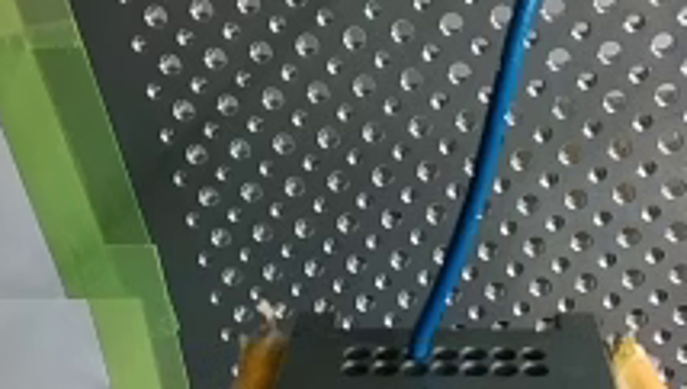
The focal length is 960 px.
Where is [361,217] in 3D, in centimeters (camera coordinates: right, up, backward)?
(0.8, -1.0, -42.4)

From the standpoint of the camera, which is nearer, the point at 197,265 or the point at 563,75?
the point at 563,75

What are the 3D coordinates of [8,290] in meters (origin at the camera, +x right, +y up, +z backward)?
(-0.160, -0.047, -0.481)

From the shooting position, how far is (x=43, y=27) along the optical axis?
1.381ft

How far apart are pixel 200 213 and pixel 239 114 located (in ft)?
0.171

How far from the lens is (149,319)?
46.9cm

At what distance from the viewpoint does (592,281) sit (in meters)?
0.416

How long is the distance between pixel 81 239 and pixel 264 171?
97mm

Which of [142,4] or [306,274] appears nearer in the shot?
[142,4]

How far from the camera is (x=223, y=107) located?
0.419 m

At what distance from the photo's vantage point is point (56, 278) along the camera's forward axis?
471 mm

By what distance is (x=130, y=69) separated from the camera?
0.420 metres

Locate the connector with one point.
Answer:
(444, 387)

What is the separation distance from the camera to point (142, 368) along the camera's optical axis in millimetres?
482

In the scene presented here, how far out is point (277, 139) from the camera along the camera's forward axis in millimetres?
419

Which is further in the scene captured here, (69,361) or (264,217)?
(69,361)

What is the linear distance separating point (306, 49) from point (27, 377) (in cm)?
23.2

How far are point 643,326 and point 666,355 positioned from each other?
18mm
